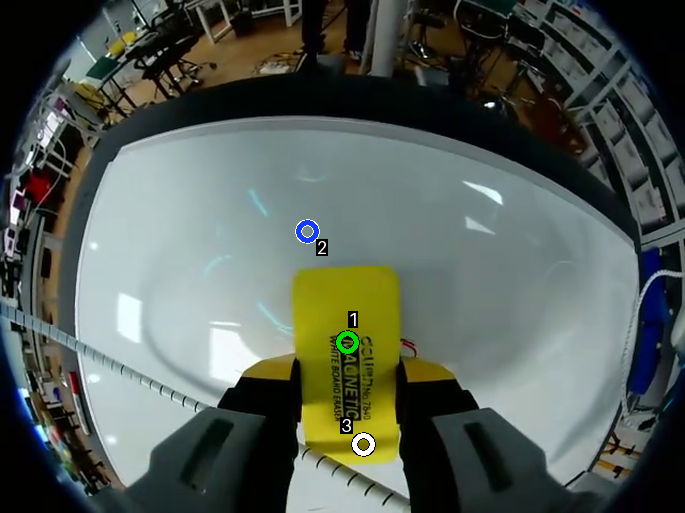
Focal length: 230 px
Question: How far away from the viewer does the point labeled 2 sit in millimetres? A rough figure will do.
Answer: 133

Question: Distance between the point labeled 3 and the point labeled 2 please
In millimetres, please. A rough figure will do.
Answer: 121

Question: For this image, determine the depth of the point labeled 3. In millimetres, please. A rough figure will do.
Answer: 82

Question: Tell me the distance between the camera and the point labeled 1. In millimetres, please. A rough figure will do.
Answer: 94

